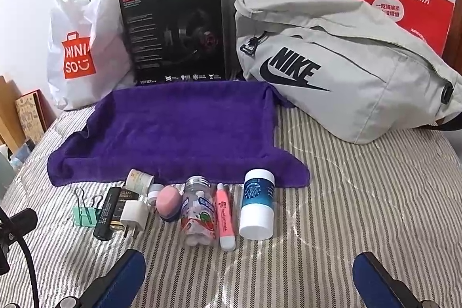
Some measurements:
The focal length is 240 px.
Question: Would you advise leaving a bigger empty area for the white-capped blue bottle at [256, 212] than for the grey Nike bag at [335, 56] on a desk? Format: JSON
Answer: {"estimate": "no"}

Question: Scanning the photo from its right edge to its left, does the centre come after or before the grey Nike bag at [335, 56]? Format: JSON
Answer: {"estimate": "after"}

Question: Should I tell someone to clear more table space for the white-capped blue bottle at [256, 212] than for the grey Nike bag at [335, 56]? Format: JSON
Answer: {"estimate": "no"}

